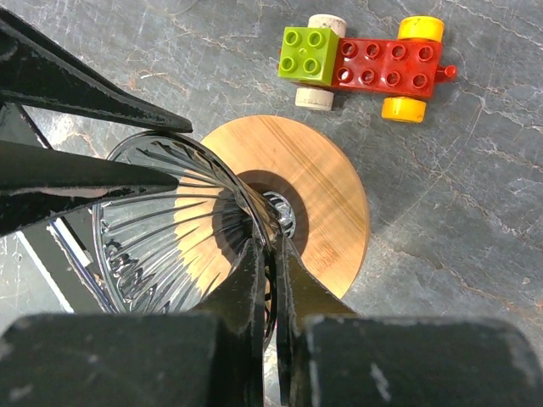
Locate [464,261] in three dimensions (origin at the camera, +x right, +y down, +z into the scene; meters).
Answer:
(0.133, 0.040, 0.249)

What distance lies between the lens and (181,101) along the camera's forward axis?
33.7 cm

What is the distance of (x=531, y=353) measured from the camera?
0.03 metres

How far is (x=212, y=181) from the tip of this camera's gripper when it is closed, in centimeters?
5.4

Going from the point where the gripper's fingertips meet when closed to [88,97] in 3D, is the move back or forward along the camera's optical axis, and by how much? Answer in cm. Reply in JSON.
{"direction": "back", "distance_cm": 3.6}

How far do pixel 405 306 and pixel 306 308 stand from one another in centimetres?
21.9

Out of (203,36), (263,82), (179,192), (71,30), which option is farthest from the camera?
(71,30)

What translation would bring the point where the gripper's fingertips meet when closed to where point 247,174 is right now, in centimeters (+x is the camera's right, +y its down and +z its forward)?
(-1.4, -3.4, 5.7)

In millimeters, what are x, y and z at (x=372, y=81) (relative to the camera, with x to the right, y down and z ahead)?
(64, -78, 232)

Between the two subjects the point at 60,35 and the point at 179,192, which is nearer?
the point at 179,192

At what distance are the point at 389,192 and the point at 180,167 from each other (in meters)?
0.16

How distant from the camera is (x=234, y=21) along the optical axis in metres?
0.30

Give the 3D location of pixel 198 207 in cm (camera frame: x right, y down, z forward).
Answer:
(-3.9, 0.2, 20.2)

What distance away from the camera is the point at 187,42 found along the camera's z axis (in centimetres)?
32.7

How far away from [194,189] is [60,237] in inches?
12.69

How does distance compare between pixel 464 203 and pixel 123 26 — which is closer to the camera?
pixel 464 203

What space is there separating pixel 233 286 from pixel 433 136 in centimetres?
20.7

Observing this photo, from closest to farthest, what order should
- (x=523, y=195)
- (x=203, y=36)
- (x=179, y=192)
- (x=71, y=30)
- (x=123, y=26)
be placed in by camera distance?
(x=179, y=192) < (x=523, y=195) < (x=203, y=36) < (x=123, y=26) < (x=71, y=30)

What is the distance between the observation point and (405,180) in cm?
25.9

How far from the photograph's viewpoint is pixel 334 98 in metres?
0.27

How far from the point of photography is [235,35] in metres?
0.30

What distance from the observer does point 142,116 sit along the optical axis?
0.435 ft

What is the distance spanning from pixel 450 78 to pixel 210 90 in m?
0.19

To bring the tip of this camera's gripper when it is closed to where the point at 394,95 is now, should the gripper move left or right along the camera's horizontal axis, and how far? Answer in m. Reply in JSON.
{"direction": "right", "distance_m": 0.079}

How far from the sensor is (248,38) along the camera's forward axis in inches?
11.82

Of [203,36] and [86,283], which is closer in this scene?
[203,36]

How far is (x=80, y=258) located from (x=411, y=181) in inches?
14.53
